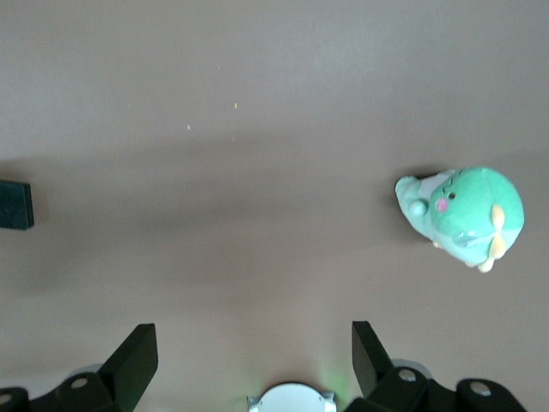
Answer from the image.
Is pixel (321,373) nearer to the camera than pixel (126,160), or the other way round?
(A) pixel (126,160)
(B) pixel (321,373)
A
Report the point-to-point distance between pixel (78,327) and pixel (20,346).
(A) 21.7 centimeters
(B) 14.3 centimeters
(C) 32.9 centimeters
B
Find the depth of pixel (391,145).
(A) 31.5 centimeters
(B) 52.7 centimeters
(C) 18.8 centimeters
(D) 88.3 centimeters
B
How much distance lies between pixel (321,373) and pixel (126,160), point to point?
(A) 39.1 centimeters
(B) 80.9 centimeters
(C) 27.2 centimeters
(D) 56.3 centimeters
D
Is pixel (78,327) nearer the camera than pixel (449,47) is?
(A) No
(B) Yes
A
